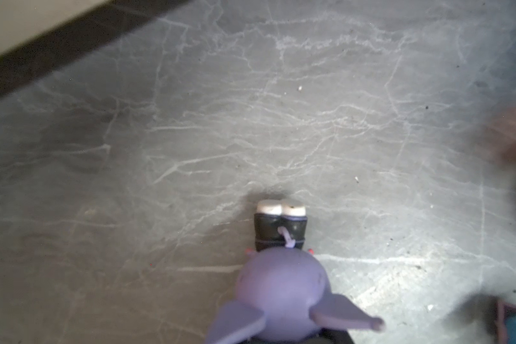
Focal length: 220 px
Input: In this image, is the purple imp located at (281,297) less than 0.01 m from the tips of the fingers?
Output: nope
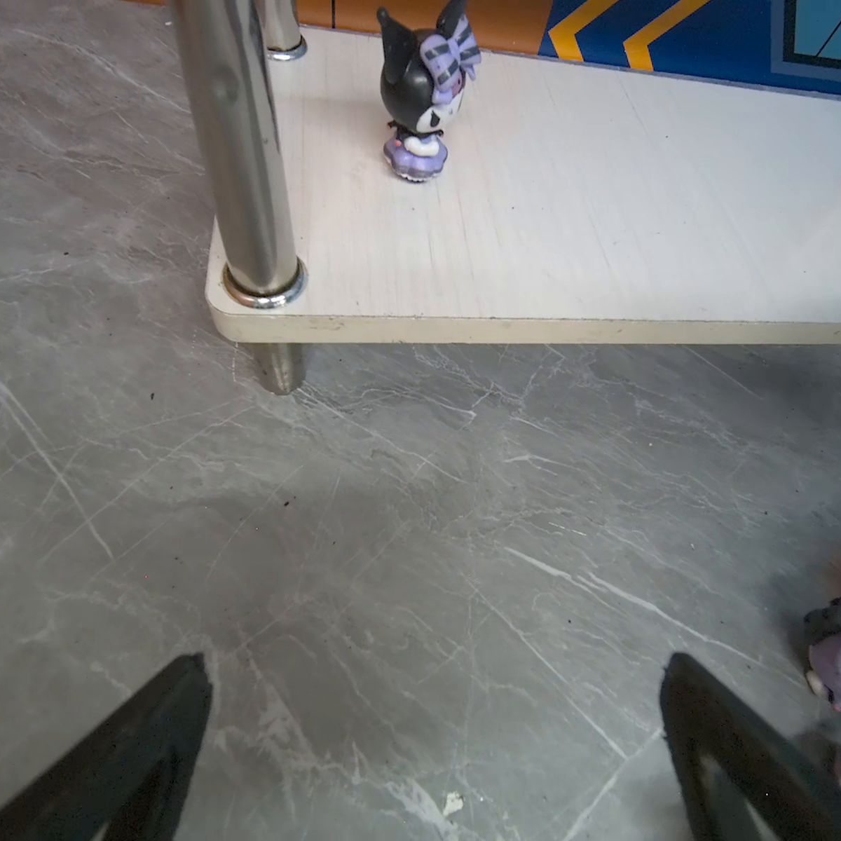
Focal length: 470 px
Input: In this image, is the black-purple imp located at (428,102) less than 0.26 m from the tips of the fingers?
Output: yep
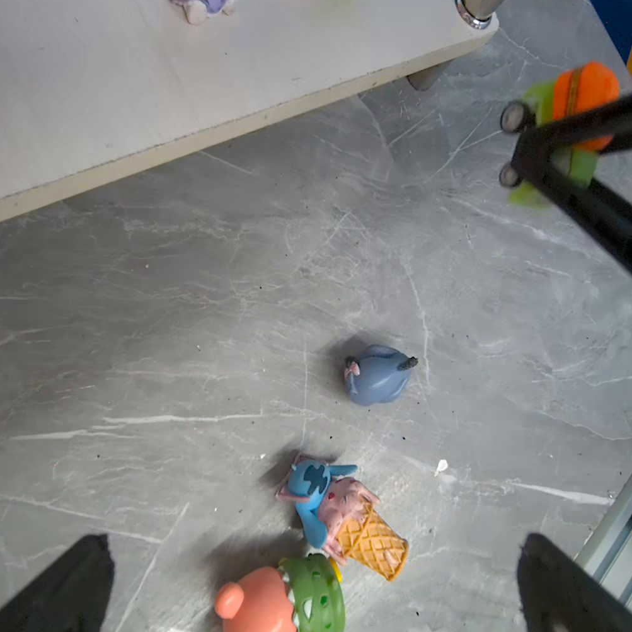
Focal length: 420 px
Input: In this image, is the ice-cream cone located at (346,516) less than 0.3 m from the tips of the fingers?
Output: yep
